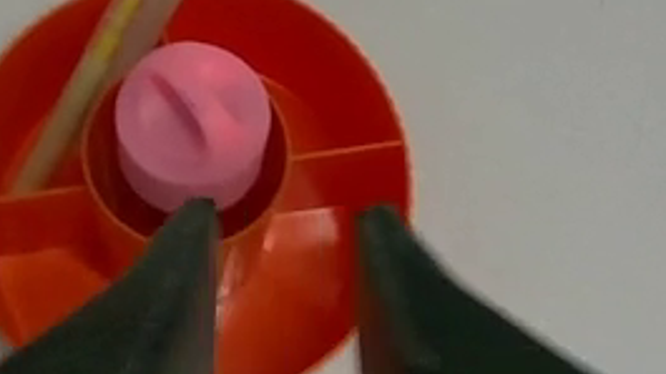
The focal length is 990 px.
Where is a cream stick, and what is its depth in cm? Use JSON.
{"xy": [101, 61], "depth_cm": 34.0}
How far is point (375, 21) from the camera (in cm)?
45.4
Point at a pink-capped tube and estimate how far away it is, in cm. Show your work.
Pixel: (192, 121)
Edges: (114, 129), (270, 129)
Size in pixels = 270 - 114 = 156 px
Real size ≈ 4.1 cm
Distance from the camera = focal length · real size / size in pixels = 990 · 4.1 / 156 = 26.0 cm
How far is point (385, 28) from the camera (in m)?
0.454
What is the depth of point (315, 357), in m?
0.311
